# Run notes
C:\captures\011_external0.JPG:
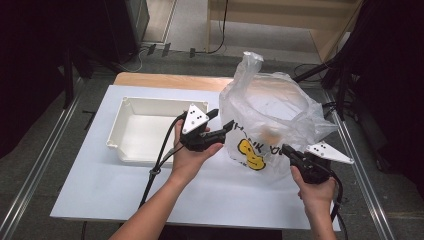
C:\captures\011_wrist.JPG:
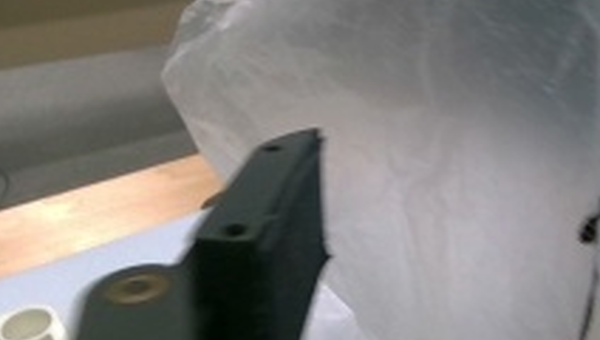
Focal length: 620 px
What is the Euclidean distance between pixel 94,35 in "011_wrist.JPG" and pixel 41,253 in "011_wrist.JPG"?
Approximately 1.18 meters
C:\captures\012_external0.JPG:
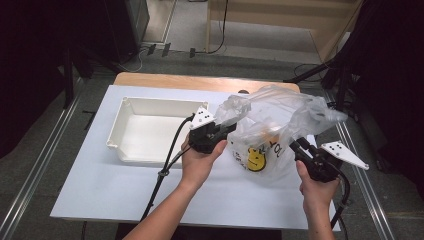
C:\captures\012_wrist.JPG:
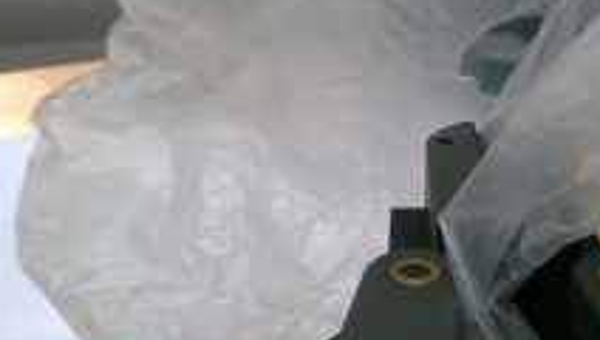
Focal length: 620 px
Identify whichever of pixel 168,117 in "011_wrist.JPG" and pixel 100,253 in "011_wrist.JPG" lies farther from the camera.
Pixel 168,117 in "011_wrist.JPG"
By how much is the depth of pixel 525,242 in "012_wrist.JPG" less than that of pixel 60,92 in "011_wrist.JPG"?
2.07 meters
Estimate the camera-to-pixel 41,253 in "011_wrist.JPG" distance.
Approximately 0.42 meters
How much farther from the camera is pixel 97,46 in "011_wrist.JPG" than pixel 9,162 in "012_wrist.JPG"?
1.16 meters
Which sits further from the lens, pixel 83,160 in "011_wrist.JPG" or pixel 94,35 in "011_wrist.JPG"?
Pixel 83,160 in "011_wrist.JPG"
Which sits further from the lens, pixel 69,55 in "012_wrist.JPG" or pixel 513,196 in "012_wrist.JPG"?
Pixel 69,55 in "012_wrist.JPG"
